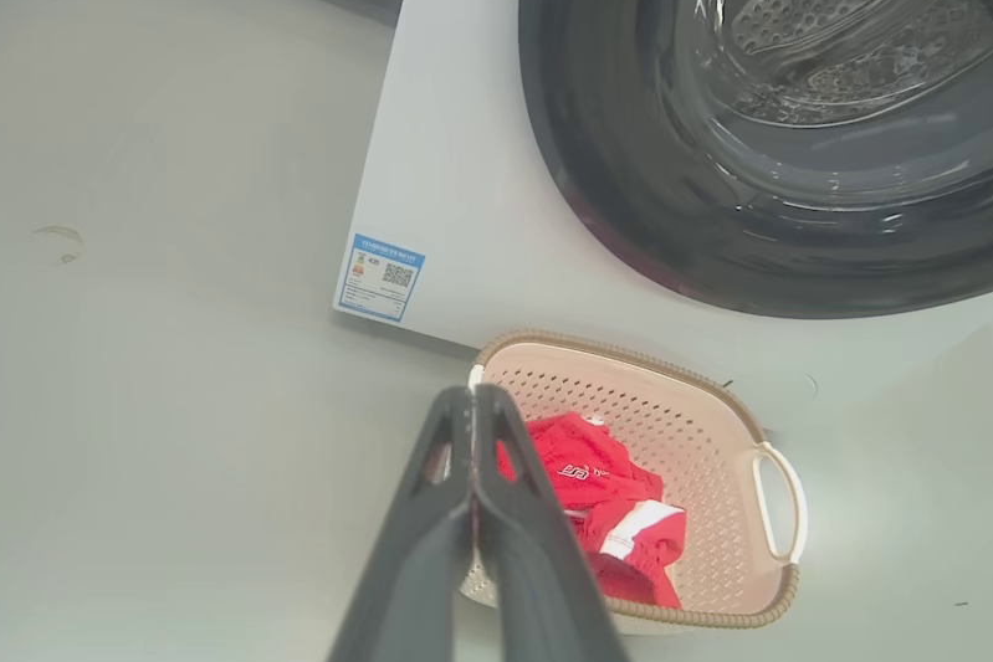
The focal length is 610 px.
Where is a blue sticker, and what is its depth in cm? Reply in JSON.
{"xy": [382, 265], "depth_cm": 60.2}
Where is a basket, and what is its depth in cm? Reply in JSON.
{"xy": [686, 429], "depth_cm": 64.5}
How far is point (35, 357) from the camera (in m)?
0.555
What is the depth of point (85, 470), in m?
0.516
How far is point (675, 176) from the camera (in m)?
0.457
